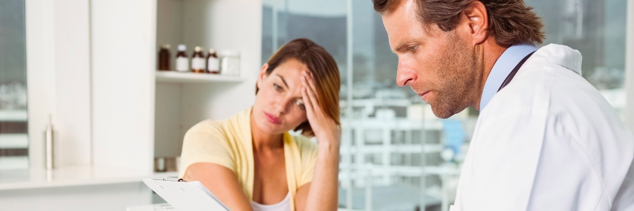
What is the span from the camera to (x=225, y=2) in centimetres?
211

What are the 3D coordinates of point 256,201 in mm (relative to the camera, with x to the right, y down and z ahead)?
(-185, 293, 1529)

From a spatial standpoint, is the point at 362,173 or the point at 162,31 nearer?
the point at 162,31

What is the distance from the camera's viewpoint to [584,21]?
3125 millimetres

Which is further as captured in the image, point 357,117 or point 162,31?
point 357,117

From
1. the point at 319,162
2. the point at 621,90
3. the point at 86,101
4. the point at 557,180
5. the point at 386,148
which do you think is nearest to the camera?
the point at 557,180

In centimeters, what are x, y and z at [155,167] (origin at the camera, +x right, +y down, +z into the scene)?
(-60, 23, 188)

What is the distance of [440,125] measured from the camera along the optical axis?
358 cm

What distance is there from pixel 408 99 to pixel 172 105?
1.81m

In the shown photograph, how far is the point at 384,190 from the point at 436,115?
2.62m

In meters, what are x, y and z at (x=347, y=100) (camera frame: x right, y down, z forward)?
(0.20, -0.03, 3.24)

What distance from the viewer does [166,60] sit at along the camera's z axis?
195cm

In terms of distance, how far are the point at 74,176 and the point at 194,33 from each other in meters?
0.82

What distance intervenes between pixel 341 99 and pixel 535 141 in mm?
2698

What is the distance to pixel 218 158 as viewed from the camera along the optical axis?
4.62 feet

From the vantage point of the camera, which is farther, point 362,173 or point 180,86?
point 362,173

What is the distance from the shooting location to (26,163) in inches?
80.7

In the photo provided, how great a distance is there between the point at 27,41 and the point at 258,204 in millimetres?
1270

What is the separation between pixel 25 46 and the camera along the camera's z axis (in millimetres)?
2051

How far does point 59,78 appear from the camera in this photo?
81.0 inches

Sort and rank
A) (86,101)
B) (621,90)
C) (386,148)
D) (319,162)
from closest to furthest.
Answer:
(319,162) < (86,101) < (621,90) < (386,148)

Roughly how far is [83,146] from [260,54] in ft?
2.78

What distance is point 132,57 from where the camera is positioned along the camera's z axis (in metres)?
1.83
